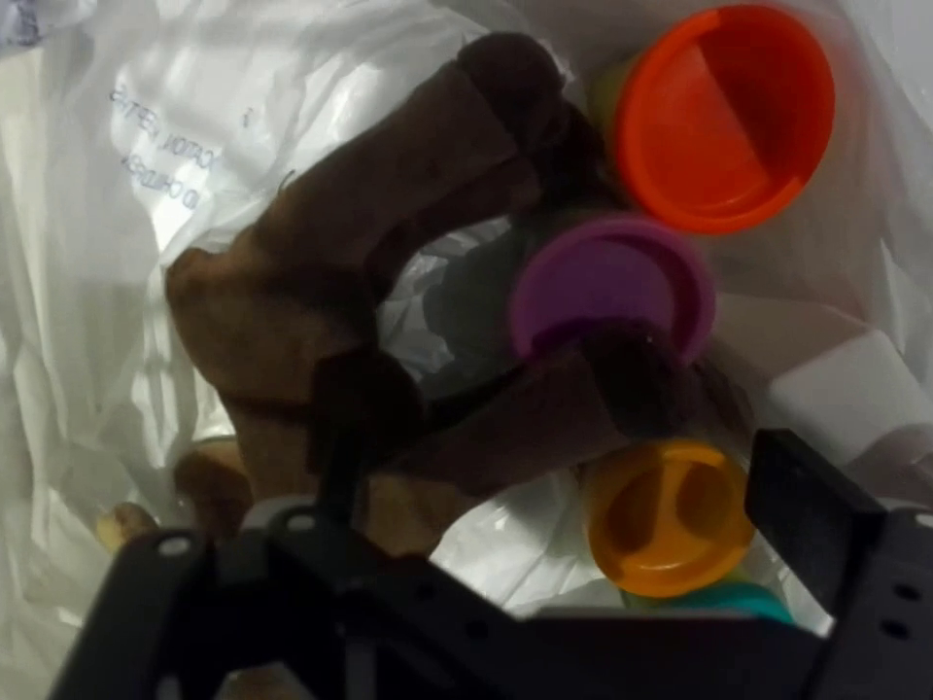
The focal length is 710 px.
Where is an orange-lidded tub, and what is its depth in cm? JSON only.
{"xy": [666, 520], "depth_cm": 21.1}
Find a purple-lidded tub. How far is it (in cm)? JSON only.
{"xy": [614, 273], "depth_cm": 18.1}
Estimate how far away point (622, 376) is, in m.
0.17
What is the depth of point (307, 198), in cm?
17.6
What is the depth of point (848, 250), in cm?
18.6
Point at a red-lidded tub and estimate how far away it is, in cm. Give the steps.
Location: (726, 116)
Edge pixels: (658, 37), (791, 201)
Size in pixels = √((791 − 658)² + (201 − 37)²) = 211 px
Actual size ≈ 5.1 cm
Depth = focal length × actual size ÷ size in pixels = 710 × 5.1 ÷ 211 = 17.2 cm
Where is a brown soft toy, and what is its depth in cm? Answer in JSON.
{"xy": [259, 322], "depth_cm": 18.4}
